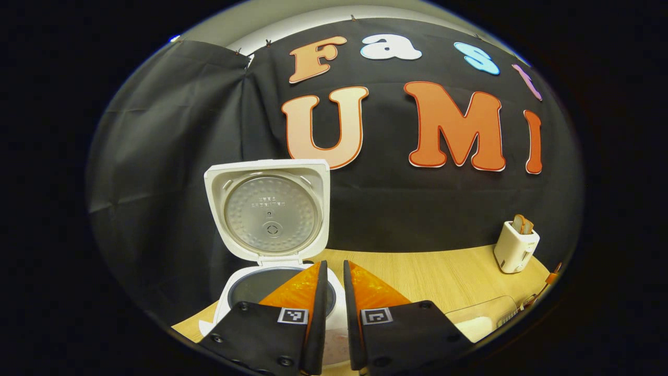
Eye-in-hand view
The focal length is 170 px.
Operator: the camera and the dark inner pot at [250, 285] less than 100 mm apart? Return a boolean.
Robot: false
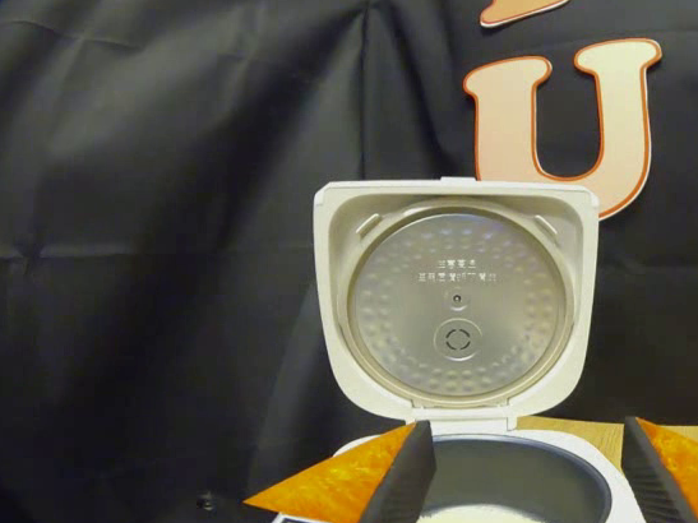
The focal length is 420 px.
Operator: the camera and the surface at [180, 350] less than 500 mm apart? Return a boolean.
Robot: false
